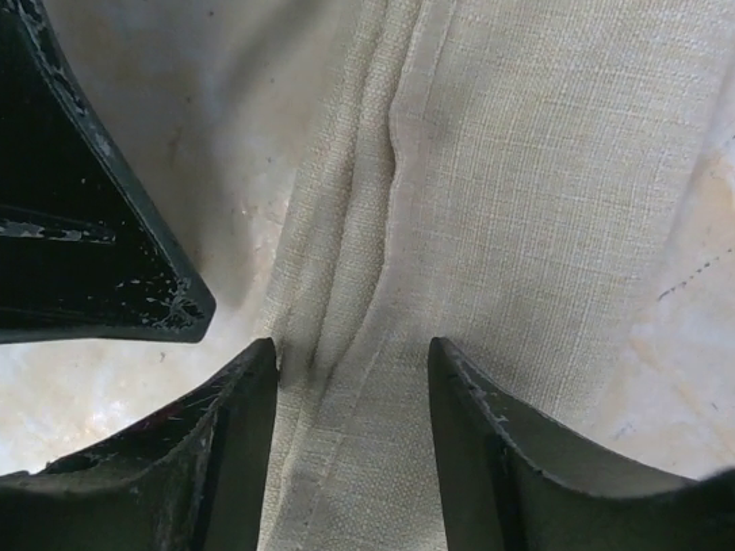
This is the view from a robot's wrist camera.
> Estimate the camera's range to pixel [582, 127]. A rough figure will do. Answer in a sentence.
I'd estimate 14 centimeters.
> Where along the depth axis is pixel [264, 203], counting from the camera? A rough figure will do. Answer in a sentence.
The depth is 16 centimeters.
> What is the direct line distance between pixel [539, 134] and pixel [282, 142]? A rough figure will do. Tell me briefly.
Somewhere around 6 centimeters.
